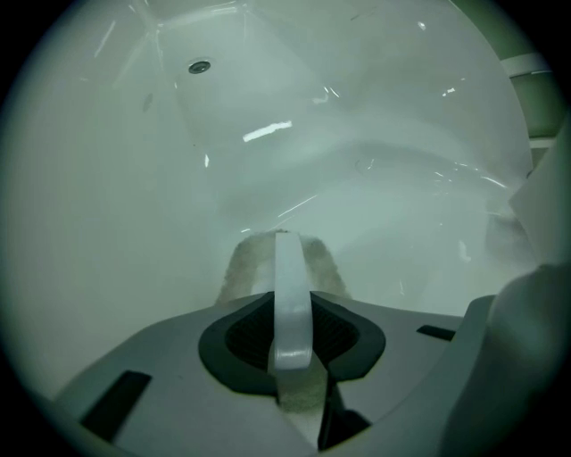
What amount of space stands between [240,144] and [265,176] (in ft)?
0.30

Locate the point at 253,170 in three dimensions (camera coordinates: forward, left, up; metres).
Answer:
(0.273, 0.069, 0.125)

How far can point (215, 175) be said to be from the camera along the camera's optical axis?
245 mm

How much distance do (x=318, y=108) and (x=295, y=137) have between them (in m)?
0.13

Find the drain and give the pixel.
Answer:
(198, 65)

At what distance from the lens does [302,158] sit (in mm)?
301

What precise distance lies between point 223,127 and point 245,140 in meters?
0.06

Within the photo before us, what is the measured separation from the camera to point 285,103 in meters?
0.28

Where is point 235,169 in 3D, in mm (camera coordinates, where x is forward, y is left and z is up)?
(260, 104, 124)

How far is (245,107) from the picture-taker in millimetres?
253

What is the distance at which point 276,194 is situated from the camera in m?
0.29

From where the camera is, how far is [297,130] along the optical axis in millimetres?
293

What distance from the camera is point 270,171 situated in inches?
11.21

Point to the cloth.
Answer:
(250, 263)

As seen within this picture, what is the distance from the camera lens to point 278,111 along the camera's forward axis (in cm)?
27.6

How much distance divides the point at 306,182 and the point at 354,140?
0.656ft

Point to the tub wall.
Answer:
(107, 223)
